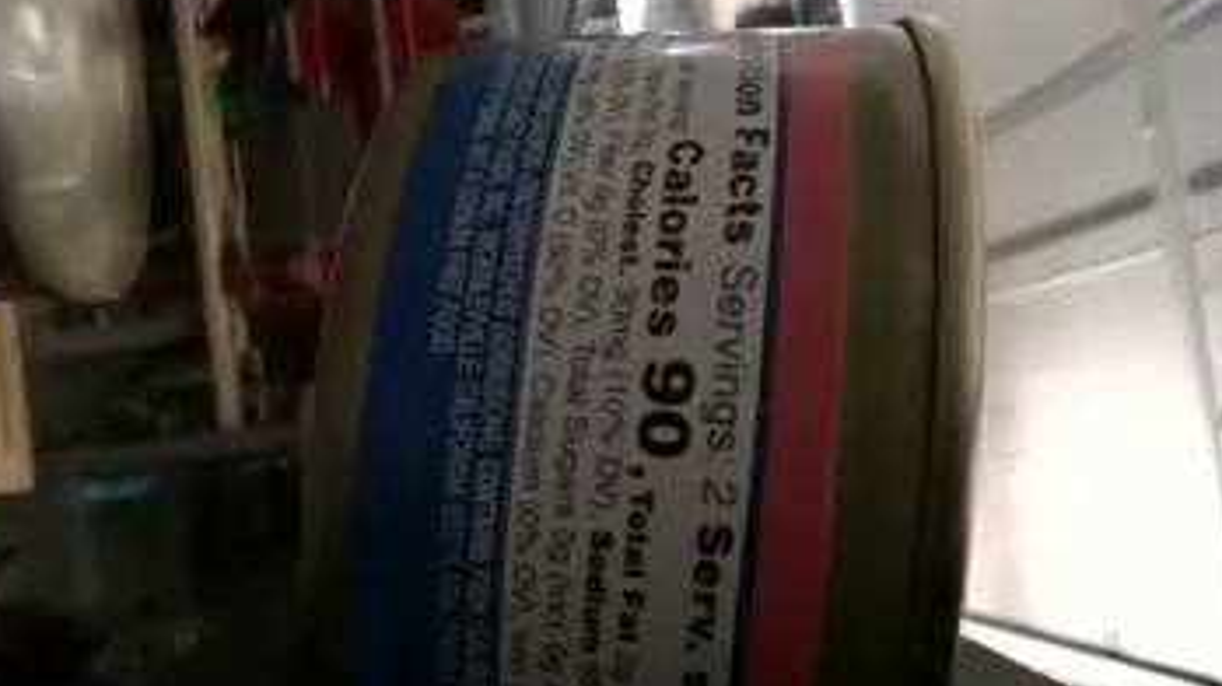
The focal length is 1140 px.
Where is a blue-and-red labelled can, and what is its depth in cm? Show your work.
Location: (646, 428)
Edges: (313, 429), (969, 484)
Size in the image = √((969 − 313)² + (484 − 429)²) = 658 px
Real size ≈ 4.5 cm
Distance from the camera = focal length × real size ÷ size in the image = 1140 × 4.5 ÷ 658 = 7.8 cm
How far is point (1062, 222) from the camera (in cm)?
335.9
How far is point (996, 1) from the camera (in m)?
3.518
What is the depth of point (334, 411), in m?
0.082
